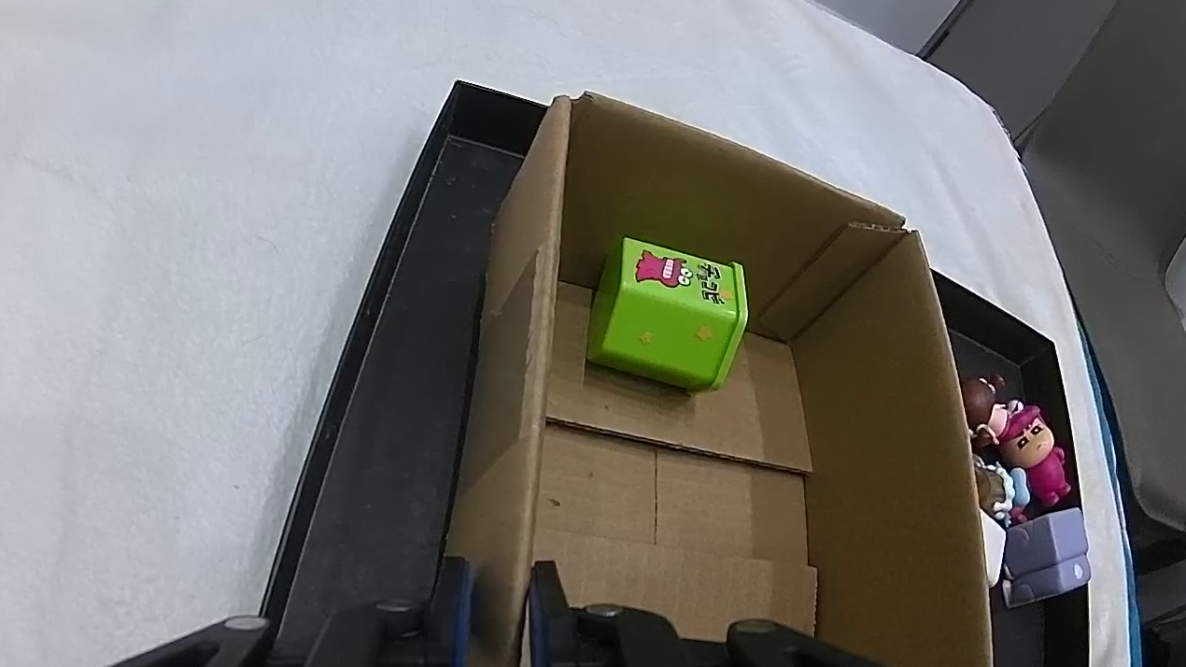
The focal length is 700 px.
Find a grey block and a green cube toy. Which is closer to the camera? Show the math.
Grey block: at (1047, 559), depth ≈ 27.8 cm
Green cube toy: at (666, 313), depth ≈ 24.7 cm
Comparison: 24.7 < 27.8
Closer: green cube toy
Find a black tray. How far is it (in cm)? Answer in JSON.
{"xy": [360, 461], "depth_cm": 25.0}
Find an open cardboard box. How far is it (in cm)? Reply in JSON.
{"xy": [865, 386], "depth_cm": 25.2}
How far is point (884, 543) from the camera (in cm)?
22.1
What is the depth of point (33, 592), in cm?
19.9
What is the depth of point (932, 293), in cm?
22.4
